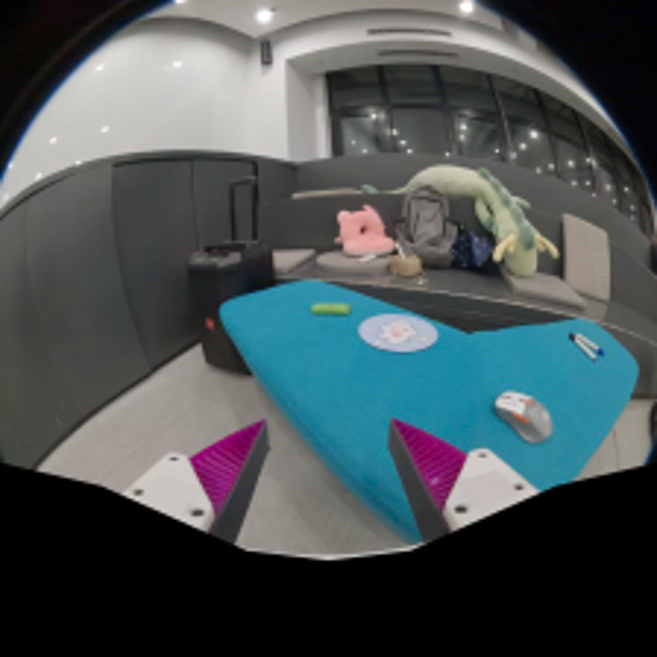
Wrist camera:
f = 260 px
In this photo, of the grey computer mouse @ 523,415 and the white round disc @ 397,332, the more distant one is the white round disc.
The difference in camera distance, the large green plush toy @ 500,209 minus the teal table @ 353,397, is fifty-five centimetres.
The pink plush toy @ 362,233 has a depth from the camera of one hundred forty-six centimetres.
The estimated depth of the dark suitcase @ 221,285 from the camera is ninety-four centimetres.
The distance from the camera to the spot at pixel 303,277 comes out to one hundred seventeen centimetres.
